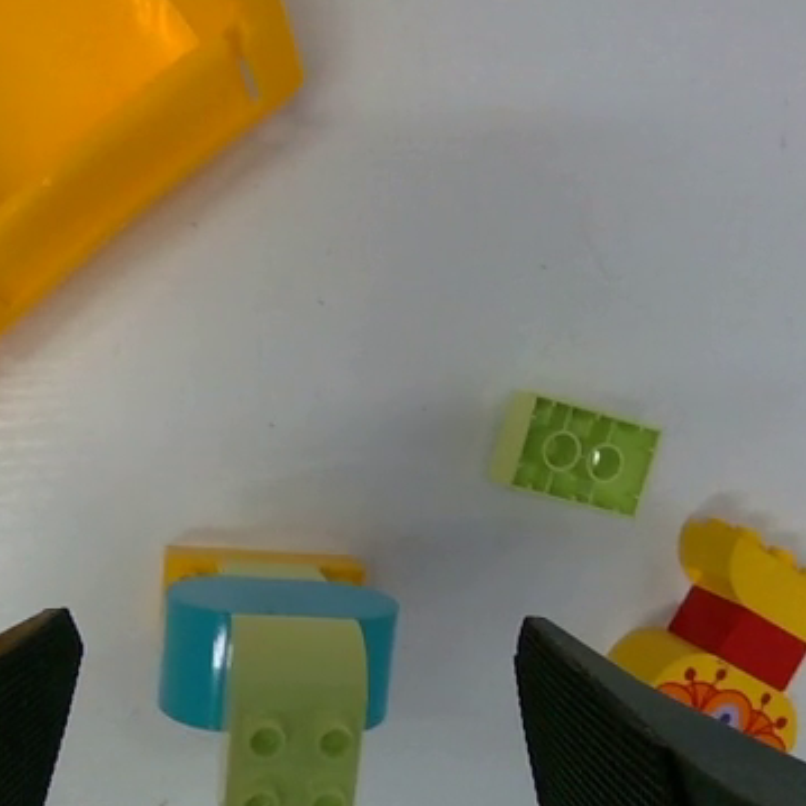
[request] my fingertips and the green brick: how far apart in centimetres? Digits only.
[reply] 16.6
